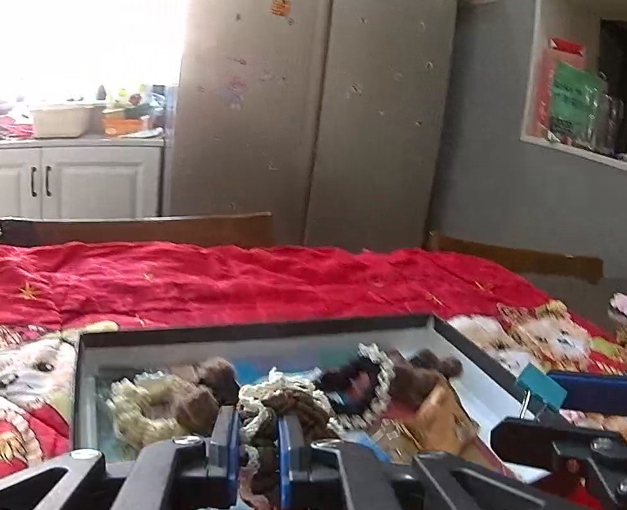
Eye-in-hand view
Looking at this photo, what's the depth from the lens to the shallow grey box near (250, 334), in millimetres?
About 368 millimetres from the camera.
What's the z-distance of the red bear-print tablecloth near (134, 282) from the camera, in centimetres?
About 47.7 centimetres from the camera.
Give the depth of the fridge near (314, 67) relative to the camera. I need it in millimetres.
I'd estimate 1396 millimetres.
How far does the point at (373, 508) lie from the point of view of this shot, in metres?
I'd say 0.071 metres.
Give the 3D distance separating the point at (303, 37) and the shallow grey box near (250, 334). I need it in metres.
Best guess: 1.229 metres.
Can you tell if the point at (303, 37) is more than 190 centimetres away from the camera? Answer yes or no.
No.
